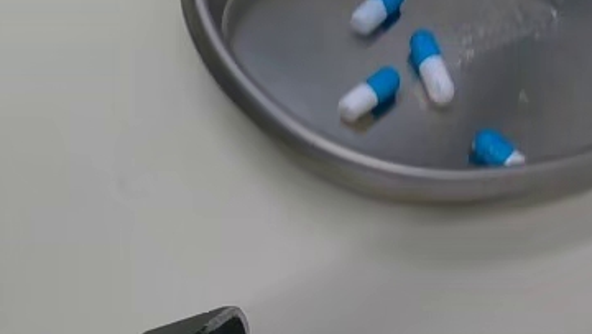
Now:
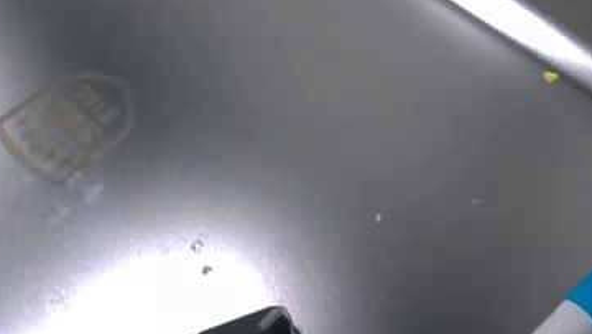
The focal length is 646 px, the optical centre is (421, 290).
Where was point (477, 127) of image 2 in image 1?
out of view
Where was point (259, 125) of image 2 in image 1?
out of view
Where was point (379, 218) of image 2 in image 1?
out of view
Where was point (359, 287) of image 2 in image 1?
out of view
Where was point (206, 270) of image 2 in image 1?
out of view
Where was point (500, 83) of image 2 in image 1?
out of view
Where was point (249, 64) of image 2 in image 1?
out of view
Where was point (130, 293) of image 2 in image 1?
out of view
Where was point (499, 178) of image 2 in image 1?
out of view
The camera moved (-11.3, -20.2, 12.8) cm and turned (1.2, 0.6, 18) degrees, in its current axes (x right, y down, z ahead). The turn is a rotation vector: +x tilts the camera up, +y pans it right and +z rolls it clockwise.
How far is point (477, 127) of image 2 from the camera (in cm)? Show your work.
Match in image 1: out of view, so can't triangulate
Depth ≈ 12.0 cm
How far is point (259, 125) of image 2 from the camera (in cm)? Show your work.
Match in image 1: out of view, so can't triangulate
Depth ≈ 11.7 cm
